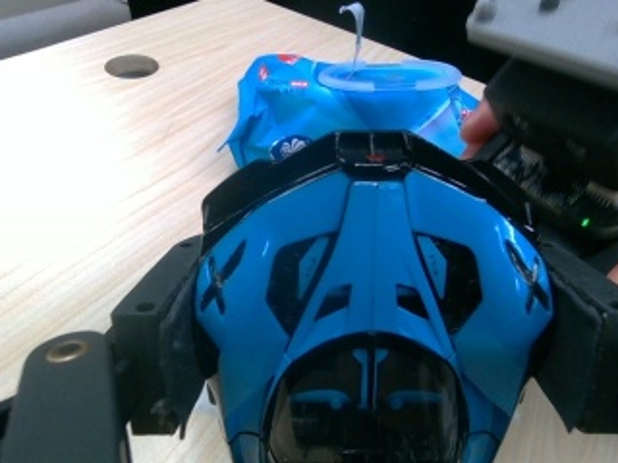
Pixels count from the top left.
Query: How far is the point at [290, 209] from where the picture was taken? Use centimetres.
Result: 7.2 centimetres.
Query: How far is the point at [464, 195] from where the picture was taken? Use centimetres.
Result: 7.0 centimetres.
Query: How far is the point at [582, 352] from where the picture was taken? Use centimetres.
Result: 6.9 centimetres.
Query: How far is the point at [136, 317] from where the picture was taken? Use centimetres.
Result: 6.8 centimetres.
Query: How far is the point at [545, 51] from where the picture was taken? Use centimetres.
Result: 9.8 centimetres.
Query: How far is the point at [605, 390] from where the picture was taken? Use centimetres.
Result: 6.8 centimetres.
